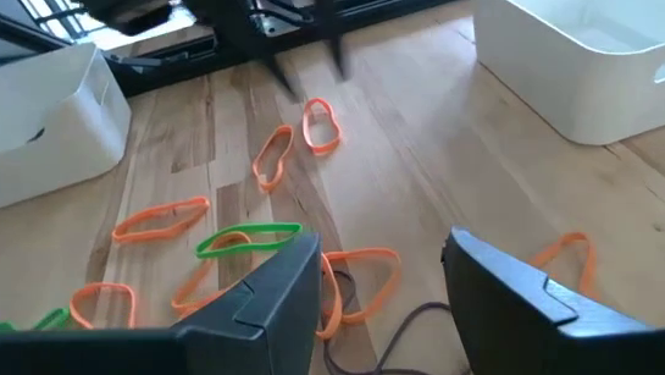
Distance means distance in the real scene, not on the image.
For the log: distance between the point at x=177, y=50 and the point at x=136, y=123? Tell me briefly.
Looks like 0.125 meters.
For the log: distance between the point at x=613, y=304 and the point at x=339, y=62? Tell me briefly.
Looks like 0.202 meters.
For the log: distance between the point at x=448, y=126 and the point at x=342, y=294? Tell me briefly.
Looks like 0.176 meters.
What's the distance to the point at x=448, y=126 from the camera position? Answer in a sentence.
I'd estimate 0.336 meters.
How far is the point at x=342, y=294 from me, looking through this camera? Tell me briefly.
0.248 meters.
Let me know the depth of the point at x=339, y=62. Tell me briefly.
Depth: 0.227 meters.
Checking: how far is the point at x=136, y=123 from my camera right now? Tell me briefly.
About 0.449 meters.
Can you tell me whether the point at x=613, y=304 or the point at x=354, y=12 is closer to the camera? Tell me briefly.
The point at x=613, y=304.
